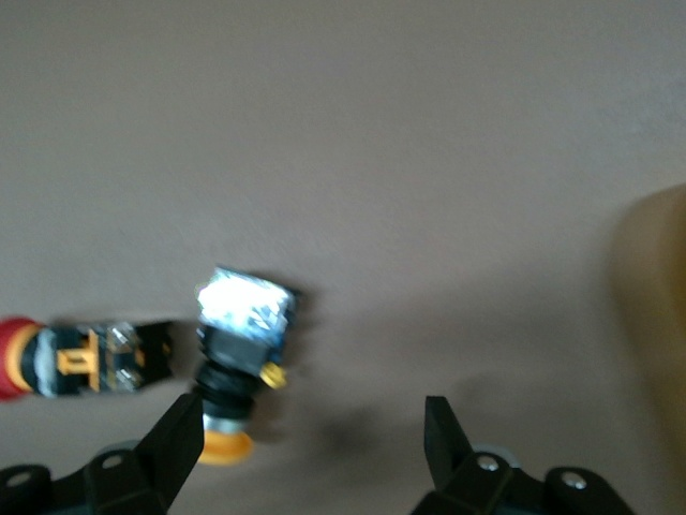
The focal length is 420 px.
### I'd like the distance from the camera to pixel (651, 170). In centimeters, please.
18.4

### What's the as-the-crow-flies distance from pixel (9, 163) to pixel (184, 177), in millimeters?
101

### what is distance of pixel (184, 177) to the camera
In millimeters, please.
211

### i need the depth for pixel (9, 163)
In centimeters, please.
22.2

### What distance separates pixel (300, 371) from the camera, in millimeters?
198

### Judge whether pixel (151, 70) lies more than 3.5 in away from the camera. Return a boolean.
True

